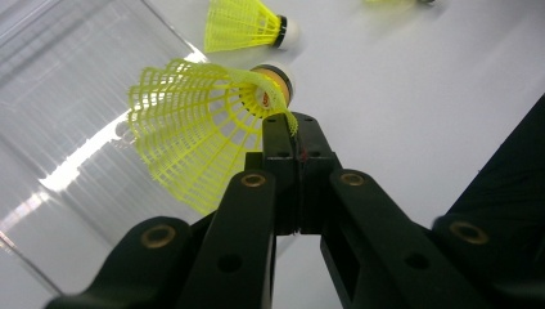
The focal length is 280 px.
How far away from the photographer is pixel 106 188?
0.749 ft

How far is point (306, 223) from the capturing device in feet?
0.29

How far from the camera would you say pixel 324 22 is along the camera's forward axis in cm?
26.2

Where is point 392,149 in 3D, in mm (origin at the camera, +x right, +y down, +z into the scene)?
(115, -4, 262)

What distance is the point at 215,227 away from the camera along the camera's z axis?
0.06m

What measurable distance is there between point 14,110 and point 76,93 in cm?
4.8

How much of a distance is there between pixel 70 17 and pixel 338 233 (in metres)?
0.28

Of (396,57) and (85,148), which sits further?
(396,57)

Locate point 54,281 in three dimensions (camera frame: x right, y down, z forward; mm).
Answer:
(-172, 101, 219)

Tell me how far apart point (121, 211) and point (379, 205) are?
0.22 m

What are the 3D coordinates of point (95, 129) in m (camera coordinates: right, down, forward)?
(-0.146, -0.021, 0.231)

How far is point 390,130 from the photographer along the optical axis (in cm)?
26.3

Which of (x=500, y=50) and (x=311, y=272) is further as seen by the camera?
(x=500, y=50)

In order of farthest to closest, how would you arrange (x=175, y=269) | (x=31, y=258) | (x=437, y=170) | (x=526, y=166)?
(x=526, y=166) → (x=437, y=170) → (x=31, y=258) → (x=175, y=269)

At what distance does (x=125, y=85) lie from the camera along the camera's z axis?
23.6cm

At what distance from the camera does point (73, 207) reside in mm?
224

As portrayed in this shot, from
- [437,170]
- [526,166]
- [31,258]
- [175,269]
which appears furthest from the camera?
[526,166]

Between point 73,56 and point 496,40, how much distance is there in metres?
0.40

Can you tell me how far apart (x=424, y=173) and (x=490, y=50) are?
0.15 metres

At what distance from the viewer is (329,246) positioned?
0.08m

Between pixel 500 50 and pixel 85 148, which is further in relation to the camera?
pixel 500 50

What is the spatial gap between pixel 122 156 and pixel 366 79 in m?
0.23

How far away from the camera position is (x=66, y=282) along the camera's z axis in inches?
8.64
